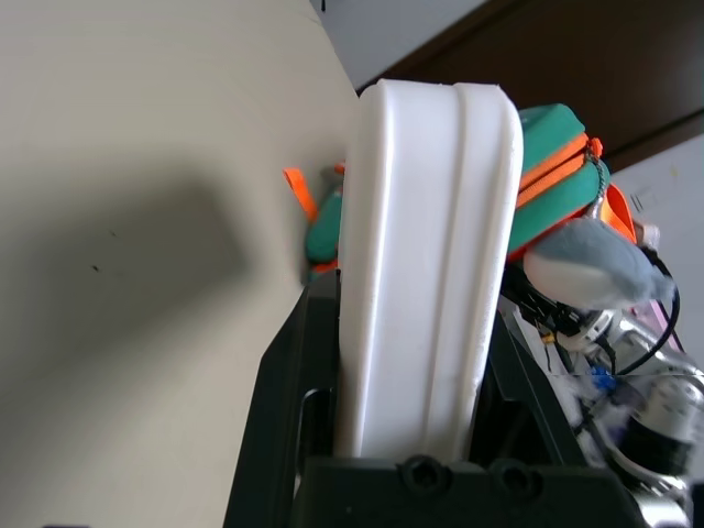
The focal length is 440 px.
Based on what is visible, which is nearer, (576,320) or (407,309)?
(407,309)

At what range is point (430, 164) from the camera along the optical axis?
7.3cm

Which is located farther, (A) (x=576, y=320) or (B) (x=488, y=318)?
(A) (x=576, y=320)

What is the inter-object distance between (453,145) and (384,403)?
4.9cm

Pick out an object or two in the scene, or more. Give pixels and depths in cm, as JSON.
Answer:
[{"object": "case", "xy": [426, 264], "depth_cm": 7.7}]

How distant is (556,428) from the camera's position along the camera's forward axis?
0.251ft

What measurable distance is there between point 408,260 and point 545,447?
39 millimetres

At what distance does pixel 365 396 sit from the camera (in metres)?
0.083

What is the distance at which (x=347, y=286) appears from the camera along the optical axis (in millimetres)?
82

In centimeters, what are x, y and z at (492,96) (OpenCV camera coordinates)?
(2.4, -3.0, 7.6)

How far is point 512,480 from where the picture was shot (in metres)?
0.063

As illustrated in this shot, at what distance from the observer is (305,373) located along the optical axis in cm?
8.3

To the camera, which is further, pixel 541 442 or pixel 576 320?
pixel 576 320

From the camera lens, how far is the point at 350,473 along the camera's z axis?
60mm

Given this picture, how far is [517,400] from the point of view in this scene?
0.081m

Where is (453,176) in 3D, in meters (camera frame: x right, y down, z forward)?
(0.017, -0.015, 0.074)

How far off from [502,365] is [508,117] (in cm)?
4.9

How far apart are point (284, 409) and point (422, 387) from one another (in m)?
0.027
